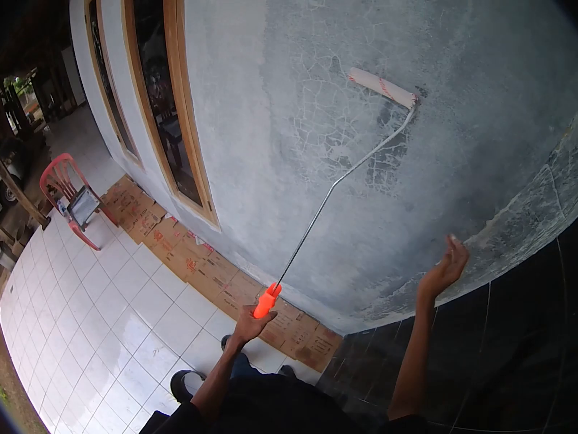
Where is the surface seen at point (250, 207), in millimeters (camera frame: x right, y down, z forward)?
(-151, -38, 858)

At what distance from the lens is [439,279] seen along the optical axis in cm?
32.7

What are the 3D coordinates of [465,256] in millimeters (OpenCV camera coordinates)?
(322, 71, 306)

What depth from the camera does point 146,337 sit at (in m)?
1.236

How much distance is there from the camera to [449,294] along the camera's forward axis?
544 millimetres

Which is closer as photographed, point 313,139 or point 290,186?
point 313,139

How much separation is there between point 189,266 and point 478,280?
69.45 inches

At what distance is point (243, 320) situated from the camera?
46.5 centimetres

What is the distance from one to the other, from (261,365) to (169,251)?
1155 mm

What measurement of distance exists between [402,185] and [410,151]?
0.085 metres

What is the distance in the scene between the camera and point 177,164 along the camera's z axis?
2102mm

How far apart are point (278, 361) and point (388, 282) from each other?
3.410 ft

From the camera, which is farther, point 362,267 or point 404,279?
point 362,267

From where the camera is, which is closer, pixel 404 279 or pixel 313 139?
pixel 313 139

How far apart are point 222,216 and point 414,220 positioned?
0.902m

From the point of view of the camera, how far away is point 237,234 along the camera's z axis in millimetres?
1148

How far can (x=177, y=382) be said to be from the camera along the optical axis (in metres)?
0.997

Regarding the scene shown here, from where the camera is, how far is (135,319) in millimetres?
1305

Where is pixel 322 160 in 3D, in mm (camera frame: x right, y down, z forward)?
(78, -131, 503)

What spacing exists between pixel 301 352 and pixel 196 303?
2.760 feet

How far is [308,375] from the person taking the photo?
1247 mm
